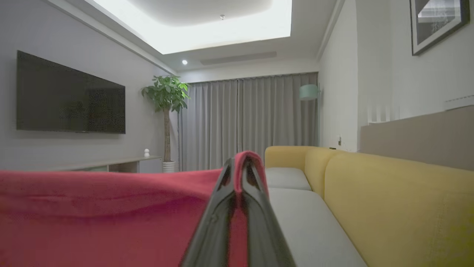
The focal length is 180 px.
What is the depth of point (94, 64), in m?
2.31
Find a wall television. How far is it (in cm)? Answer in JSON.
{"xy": [70, 100], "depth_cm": 195.3}
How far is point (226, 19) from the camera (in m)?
2.57
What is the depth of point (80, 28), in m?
2.12
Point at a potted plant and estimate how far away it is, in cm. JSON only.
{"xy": [166, 96], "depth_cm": 319.5}
